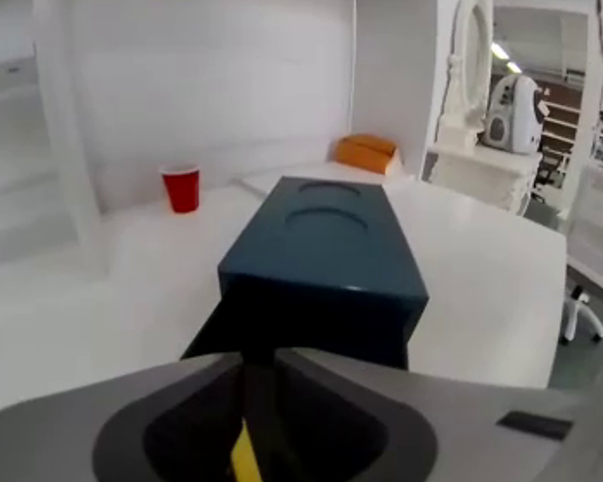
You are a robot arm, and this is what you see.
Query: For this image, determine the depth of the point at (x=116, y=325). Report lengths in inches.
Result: Measured from the camera, the point at (x=116, y=325) is 7.6 inches away.
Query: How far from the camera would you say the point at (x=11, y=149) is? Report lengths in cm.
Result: In camera coordinates, the point at (x=11, y=149) has a depth of 20.4 centimetres.
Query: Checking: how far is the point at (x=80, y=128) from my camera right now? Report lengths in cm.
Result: Looking through the camera, the point at (x=80, y=128) is about 27.1 centimetres away.
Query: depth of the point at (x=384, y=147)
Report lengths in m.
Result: Looking through the camera, the point at (x=384, y=147) is about 0.565 metres away.
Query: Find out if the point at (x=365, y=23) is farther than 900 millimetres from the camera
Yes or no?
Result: no
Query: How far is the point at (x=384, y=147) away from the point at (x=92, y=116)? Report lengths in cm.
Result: The straight-line distance between the point at (x=384, y=147) and the point at (x=92, y=116) is 56.4 centimetres.
